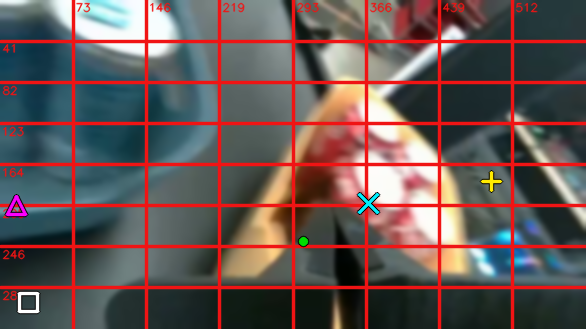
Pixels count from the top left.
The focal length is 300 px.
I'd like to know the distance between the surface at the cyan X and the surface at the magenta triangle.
roughly 23.0 cm

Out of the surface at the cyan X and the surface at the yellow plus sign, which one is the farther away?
the surface at the yellow plus sign

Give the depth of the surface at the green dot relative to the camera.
roughly 7.3 cm

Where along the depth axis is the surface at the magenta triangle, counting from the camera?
roughly 18.1 cm

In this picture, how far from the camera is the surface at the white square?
roughly 16.7 cm

